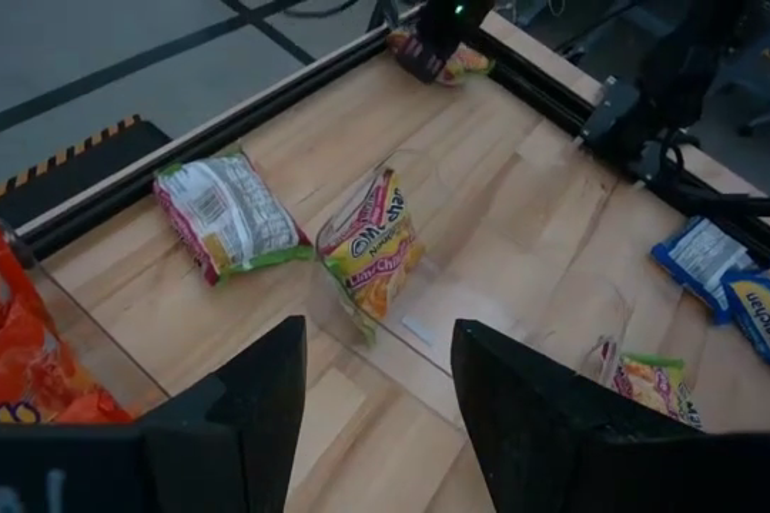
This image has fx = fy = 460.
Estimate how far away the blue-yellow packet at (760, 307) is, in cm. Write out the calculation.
Actual span ≈ 11.1 cm
Edges: (757, 272), (766, 360)
Span in pixels = sqrt((766 - 757)^2 + (360 - 272)^2) = 88 px
Depth = focal length * actual span / span in pixels = 460 * 11.1 / 88 = 58.0 cm
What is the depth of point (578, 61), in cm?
256.0
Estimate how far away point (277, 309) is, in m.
0.438
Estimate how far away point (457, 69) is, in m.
0.649
